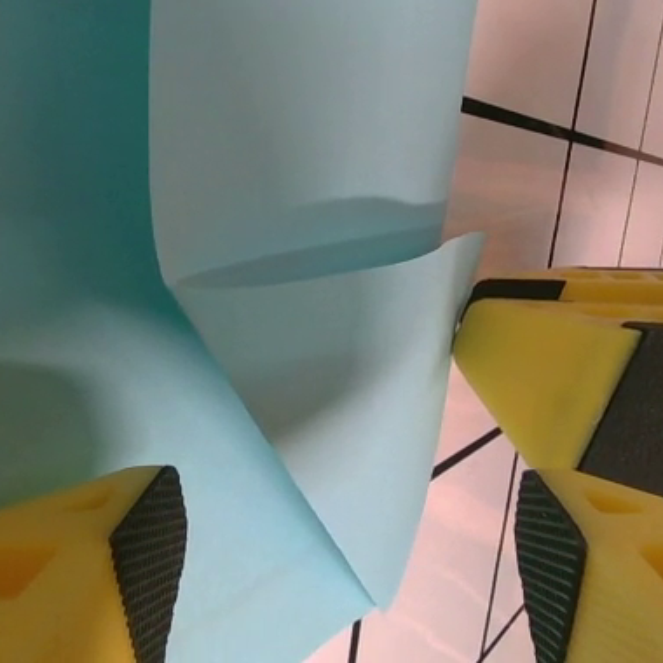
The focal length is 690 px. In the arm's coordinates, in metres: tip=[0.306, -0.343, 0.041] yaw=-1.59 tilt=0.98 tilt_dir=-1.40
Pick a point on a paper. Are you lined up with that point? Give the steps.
Paper: pixel (292, 86)
Spot straight below the gripper: (187, 428)
Offset right in the picture ≈ 0.026 m
Offset up in the picture ≈ 0.052 m
Picture right, in the arm's axes = (cos(yaw), sin(yaw)) = (cos(-1.59), sin(-1.59)) = (-0.019, -1.000)
Picture up, in the arm's axes = (-sin(yaw), cos(yaw)) = (1.000, -0.019)
Move = offset right · picture right + offset up · picture up = 0.026 · (-0.019, -1.000) + 0.052 · (1.000, -0.019) = (0.052, -0.027) m
Target = tip + move = (0.306, -0.343) + (0.052, -0.027) = (0.358, -0.370) m
Length of the move = √(0.052² + (-0.027)²) = 0.059 m
Lined up (within 0.02 m)? 0.059 ≥ 0.02, so no
